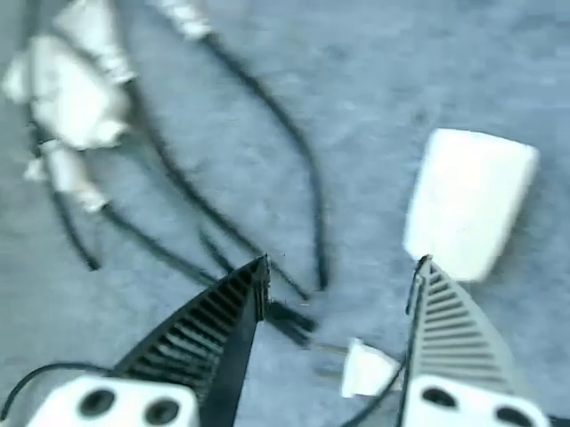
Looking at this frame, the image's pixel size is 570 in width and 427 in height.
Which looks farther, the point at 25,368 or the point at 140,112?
the point at 25,368

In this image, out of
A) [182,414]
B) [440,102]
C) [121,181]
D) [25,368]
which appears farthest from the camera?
[25,368]

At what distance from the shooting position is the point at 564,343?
160mm

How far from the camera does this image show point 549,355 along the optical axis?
0.532 ft

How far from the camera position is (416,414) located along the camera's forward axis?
6.9 cm

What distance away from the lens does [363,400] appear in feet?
0.626

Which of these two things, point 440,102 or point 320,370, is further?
point 320,370

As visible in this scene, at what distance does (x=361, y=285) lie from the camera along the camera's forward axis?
0.177 metres

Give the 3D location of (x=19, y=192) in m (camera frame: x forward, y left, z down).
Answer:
(0.220, 0.145, -0.011)

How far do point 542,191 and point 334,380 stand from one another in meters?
0.121

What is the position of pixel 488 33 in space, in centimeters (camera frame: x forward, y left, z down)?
(14.2, -7.1, -6.3)

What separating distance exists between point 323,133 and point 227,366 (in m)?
0.104

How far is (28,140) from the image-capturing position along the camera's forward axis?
0.210 meters

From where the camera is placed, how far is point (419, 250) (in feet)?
0.508

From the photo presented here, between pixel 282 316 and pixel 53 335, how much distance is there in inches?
5.74

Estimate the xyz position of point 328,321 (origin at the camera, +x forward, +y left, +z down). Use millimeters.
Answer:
(186, -20, 50)

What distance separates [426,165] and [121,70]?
0.134 m

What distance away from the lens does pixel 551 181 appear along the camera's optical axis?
14.7cm

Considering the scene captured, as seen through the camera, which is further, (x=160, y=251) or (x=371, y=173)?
(x=160, y=251)

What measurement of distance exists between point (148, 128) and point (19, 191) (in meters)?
0.091

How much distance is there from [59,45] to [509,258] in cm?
20.9

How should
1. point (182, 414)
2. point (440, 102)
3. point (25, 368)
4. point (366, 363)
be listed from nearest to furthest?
1. point (182, 414)
2. point (440, 102)
3. point (366, 363)
4. point (25, 368)

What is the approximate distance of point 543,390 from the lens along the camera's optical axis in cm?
16.6
